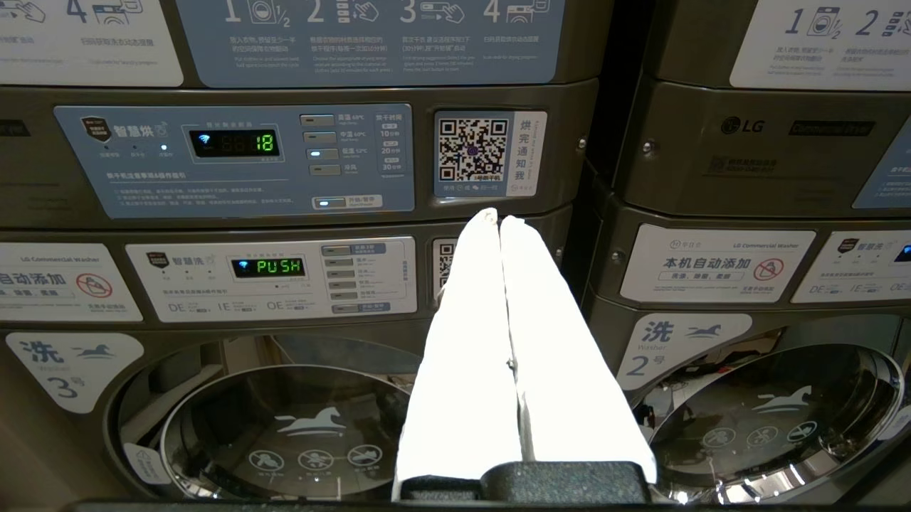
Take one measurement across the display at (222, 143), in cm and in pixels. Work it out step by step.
Real size ≈ 6.8 cm
Edges: (192, 144), (277, 143)
Apparent size = √((277 − 192)² + (144 − 143)²) = 85 px
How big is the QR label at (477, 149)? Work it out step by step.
Real size ≈ 6.1 cm
Edges: (438, 149), (506, 149)
Apparent size = 506 − 438 = 68 px
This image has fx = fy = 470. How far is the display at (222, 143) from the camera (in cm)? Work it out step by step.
Distance = focal length × real size ÷ apparent size = 470 × 6.8 ÷ 85 = 37.6 cm
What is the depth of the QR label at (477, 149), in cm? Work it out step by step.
Distance = focal length × real size ÷ apparent size = 470 × 6.1 ÷ 68 = 42.2 cm
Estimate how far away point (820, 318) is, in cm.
57.5
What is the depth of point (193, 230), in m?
0.436
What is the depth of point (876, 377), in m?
0.704
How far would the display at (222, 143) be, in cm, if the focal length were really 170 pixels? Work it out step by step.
Distance = focal length × real size ÷ apparent size = 170 × 6.8 ÷ 85 = 13.6 cm
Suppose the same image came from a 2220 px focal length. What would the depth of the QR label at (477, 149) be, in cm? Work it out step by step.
Distance = focal length × real size ÷ apparent size = 2220 × 6.1 ÷ 68 = 199.1 cm
